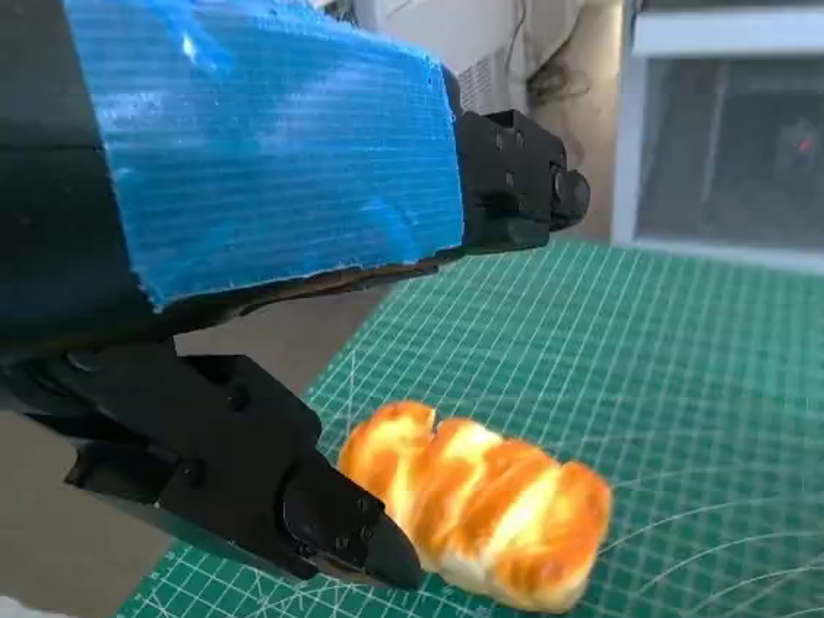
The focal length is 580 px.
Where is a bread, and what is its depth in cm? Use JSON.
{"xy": [507, 522], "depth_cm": 19.7}
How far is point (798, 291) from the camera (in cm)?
32.1
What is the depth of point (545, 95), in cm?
241.3
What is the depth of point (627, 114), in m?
1.217
